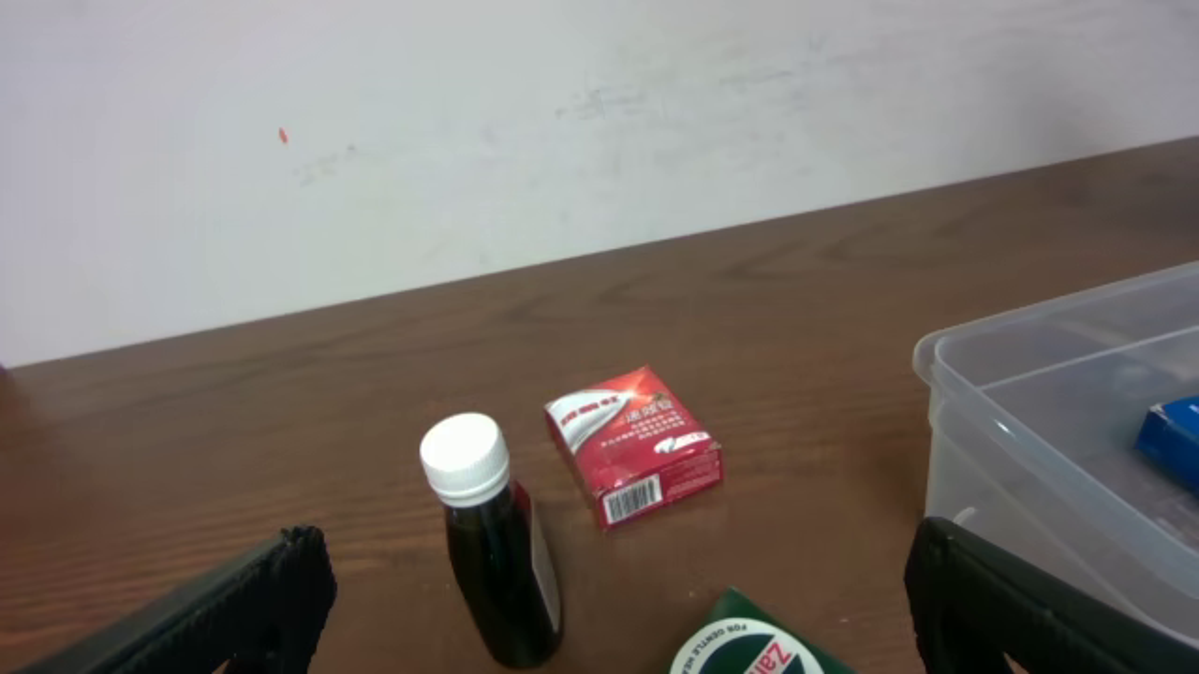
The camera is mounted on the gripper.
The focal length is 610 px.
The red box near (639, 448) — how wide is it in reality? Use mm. Close to 67 millimeters.
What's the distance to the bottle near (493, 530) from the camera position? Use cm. The depth is 22.7 centimeters.
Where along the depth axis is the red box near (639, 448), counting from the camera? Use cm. That's 31.6 centimeters.
